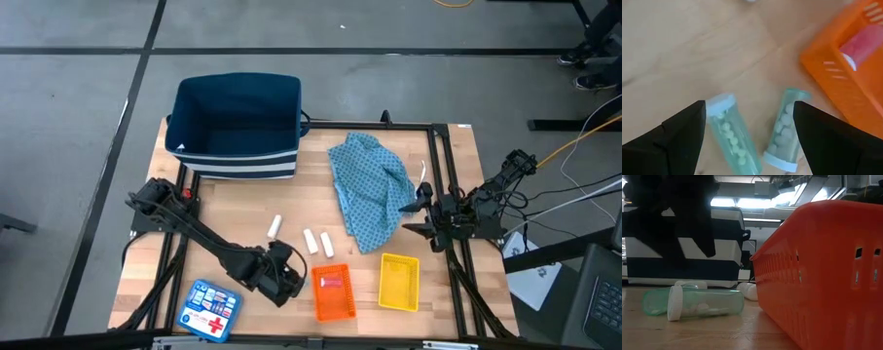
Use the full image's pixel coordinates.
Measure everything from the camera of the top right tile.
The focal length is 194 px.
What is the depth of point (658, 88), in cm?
15.8
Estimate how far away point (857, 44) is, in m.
0.21
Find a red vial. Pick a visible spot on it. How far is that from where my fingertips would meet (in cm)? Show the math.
Where the fingertips would meet: at (748, 109), depth ≈ 11.0 cm
Red vial: at (863, 47), depth ≈ 20.8 cm
Forward = object depth − fingertip depth = 20.8 − 11.0 = 9.8 cm
Right of the fingertips ≈ 13.4 cm
Down from the fingertips ≈ -4.9 cm
Straight-line distance = √(forward² + right² + down²) = √(9.8² + 13.4² + (-4.9)²) = 17.3 cm
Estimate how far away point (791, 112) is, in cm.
17.9
